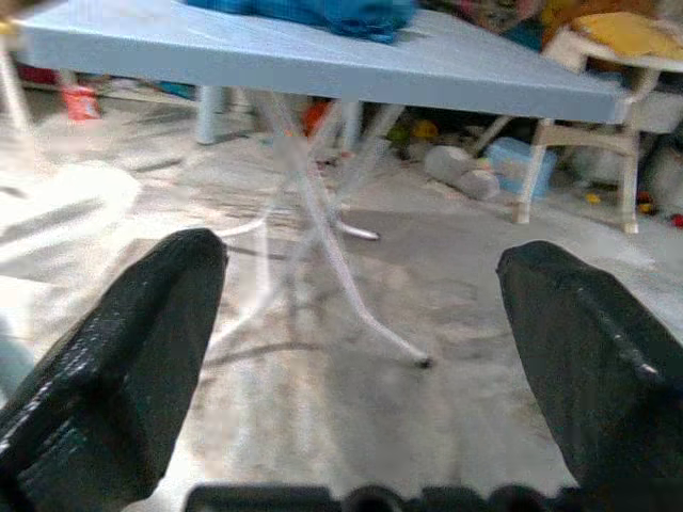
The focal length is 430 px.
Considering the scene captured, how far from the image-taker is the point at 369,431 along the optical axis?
925 millimetres

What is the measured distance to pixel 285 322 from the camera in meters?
1.135

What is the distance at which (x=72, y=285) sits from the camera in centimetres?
113.6

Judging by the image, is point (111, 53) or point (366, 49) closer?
point (111, 53)

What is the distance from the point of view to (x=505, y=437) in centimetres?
95.5

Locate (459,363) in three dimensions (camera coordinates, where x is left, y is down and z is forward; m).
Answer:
(-0.301, 0.276, 1.106)

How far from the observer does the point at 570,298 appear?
7.3 centimetres

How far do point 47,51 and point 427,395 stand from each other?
3.050 feet

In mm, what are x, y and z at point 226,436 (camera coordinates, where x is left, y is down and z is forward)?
(230, 367, 877)

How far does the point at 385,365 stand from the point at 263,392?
0.303 m

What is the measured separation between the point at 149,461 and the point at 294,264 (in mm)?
869

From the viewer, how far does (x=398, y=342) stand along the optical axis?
3.441ft

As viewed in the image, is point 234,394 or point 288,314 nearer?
point 234,394

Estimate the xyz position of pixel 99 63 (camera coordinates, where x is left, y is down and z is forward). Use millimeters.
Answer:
(253, -202, 455)

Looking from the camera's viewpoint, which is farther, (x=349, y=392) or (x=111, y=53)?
(x=349, y=392)

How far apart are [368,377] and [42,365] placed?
101.9cm

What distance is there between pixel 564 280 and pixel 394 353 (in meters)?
1.060

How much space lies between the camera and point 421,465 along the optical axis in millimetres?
881

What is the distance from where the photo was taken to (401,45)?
0.618 meters

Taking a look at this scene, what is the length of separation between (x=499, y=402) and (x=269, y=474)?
0.552m

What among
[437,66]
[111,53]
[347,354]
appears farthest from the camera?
[347,354]

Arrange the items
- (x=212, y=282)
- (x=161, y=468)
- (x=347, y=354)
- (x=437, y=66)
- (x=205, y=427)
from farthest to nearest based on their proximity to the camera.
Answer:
1. (x=347, y=354)
2. (x=205, y=427)
3. (x=437, y=66)
4. (x=212, y=282)
5. (x=161, y=468)

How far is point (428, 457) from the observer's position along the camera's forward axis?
897 millimetres
